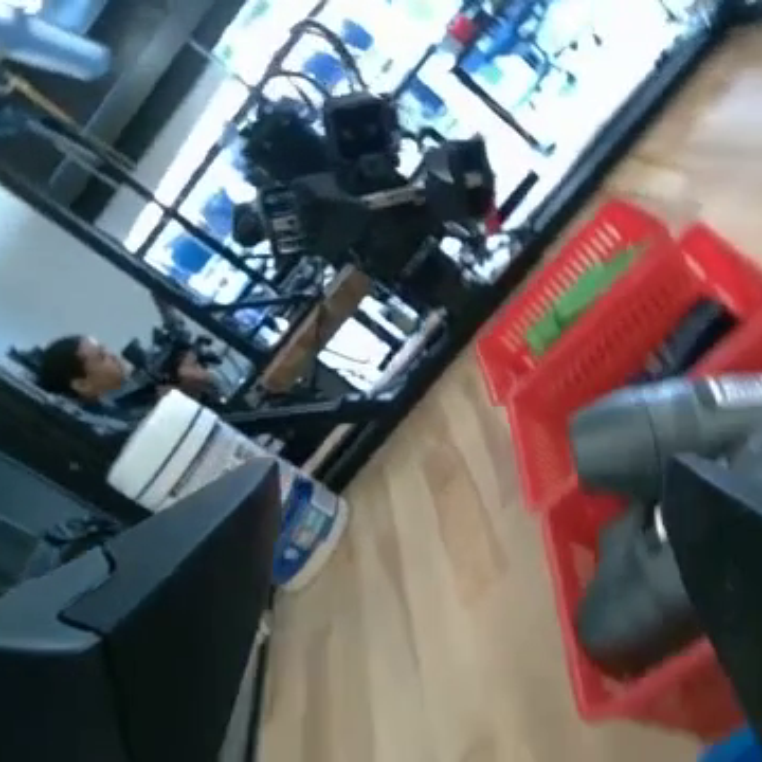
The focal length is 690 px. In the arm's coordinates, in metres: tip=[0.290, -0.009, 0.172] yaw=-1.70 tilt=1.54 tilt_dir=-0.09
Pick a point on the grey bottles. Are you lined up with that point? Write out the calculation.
Grey bottles: at (722, 415)
Spot straight below the gripper: right of the image
Gap right in the image ≈ 0.023 m (measured parallel to the ground, though from here the point appears left of the landing spot)
Gap up in the image ≈ 0.124 m
Image right, in the arm's axes = (cos(yaw), sin(yaw)) = (cos(-1.70), sin(-1.70)) = (-0.129, -0.992)
Image up, in the arm's axes = (-sin(yaw), cos(yaw)) = (0.992, -0.129)
Move = gap right × image right + gap up × image up = 0.023 × (-0.129, -0.992) + 0.124 × (0.992, -0.129) = (0.120, -0.039) m
Target = tip + move = (0.290, -0.009) + (0.120, -0.039) = (0.410, -0.048) m
Length of the move = √(0.120² + (-0.039)²) = 0.126 m
Lined up (within 0.02 m)? 0.126 ≥ 0.02, so no
